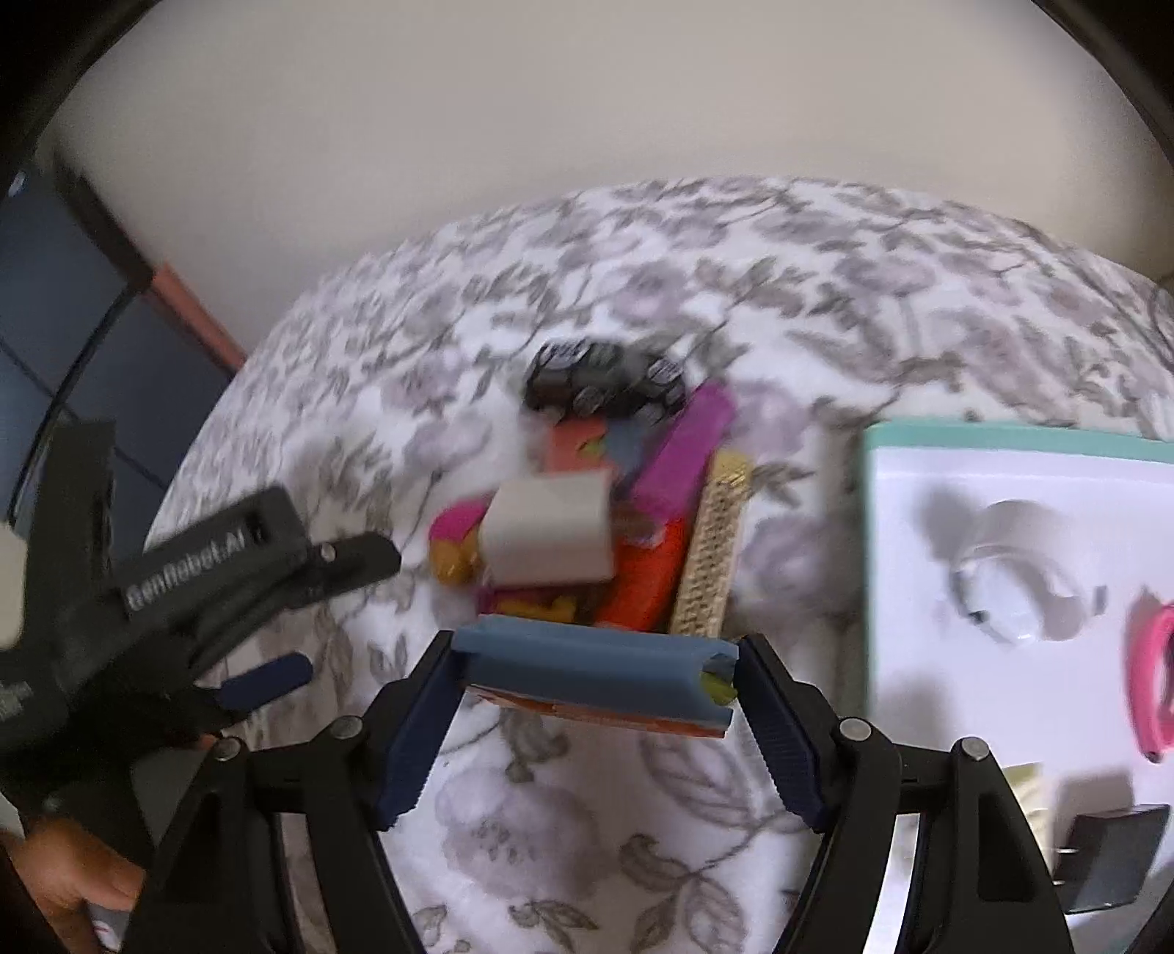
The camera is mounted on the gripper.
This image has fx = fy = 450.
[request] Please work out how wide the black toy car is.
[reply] 3.2 centimetres
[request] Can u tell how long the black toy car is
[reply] 6.8 centimetres
